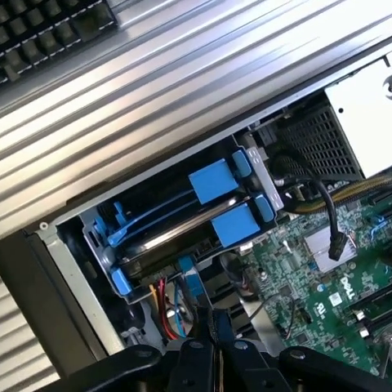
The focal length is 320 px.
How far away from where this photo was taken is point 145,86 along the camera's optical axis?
357mm

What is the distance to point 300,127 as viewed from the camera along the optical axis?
255 mm

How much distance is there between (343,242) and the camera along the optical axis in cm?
28.6

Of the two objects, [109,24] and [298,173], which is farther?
[109,24]

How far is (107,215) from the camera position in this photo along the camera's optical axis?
0.804 ft

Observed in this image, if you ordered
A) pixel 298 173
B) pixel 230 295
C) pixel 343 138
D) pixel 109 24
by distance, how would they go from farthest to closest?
pixel 109 24 → pixel 298 173 → pixel 230 295 → pixel 343 138

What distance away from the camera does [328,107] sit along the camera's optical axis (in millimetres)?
202

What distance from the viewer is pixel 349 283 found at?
0.362m

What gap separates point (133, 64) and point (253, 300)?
0.978ft

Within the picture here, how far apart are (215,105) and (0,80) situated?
226 mm

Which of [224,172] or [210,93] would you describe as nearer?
[224,172]

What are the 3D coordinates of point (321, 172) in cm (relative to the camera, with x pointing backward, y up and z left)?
(-25.9, 1.9, -10.0)

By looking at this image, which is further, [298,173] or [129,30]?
[129,30]

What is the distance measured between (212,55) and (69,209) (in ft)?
0.842

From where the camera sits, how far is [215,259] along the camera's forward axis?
0.341 metres

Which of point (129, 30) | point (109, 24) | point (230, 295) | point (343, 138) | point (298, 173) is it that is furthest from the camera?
point (129, 30)

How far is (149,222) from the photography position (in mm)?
241

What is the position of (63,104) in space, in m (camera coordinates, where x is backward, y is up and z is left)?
(-0.351, 0.101, 0.147)

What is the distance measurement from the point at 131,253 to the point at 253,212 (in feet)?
0.283

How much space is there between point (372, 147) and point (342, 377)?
0.157m

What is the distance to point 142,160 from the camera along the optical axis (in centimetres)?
36.3

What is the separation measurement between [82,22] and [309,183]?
28.7 cm

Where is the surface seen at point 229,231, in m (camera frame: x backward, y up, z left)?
(-0.210, -0.023, -0.022)
